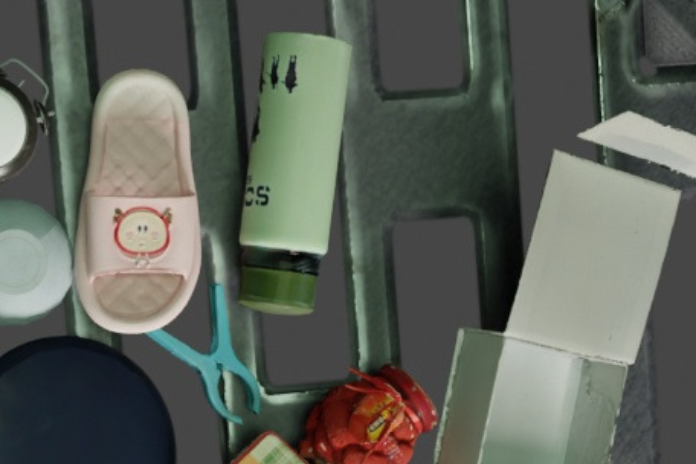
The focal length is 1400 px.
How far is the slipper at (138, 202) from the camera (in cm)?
116.7
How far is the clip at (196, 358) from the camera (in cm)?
120.8
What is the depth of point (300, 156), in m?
1.15
